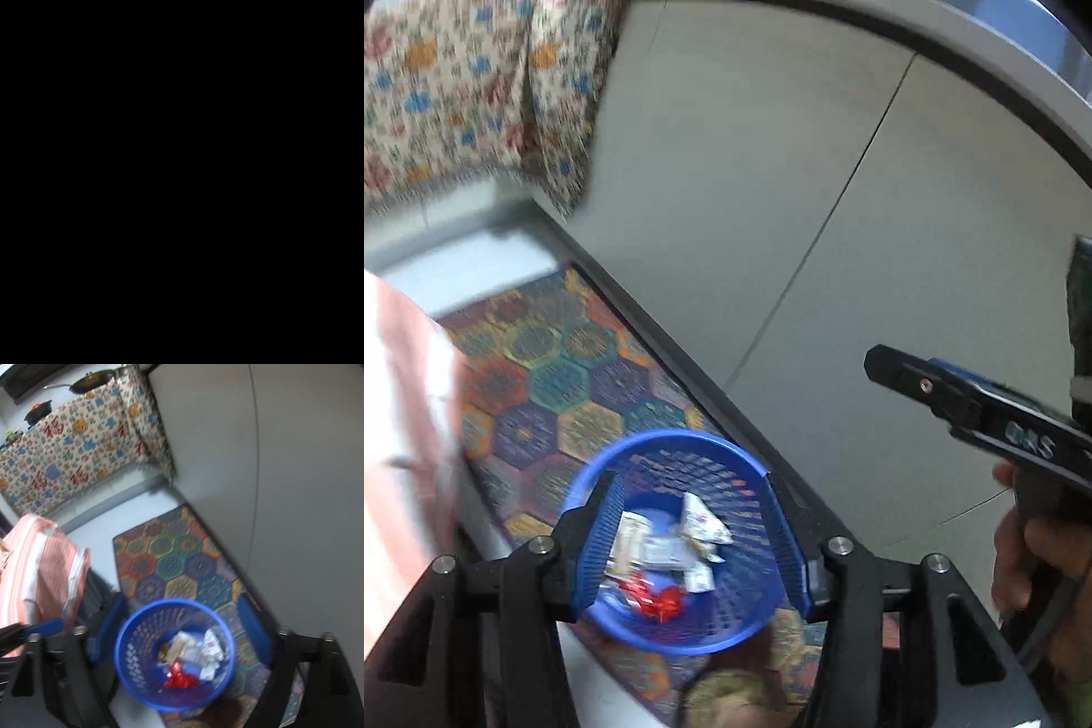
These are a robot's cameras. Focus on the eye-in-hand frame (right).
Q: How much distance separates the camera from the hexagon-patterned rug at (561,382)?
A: Around 62.6 centimeters.
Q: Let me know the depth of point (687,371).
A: Around 69.0 centimeters.
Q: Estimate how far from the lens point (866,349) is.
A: Around 41.1 centimeters.
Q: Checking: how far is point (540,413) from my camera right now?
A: Around 56.5 centimeters.
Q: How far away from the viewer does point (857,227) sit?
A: Around 35.4 centimeters.
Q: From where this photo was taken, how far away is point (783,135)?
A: Around 35.2 centimeters.
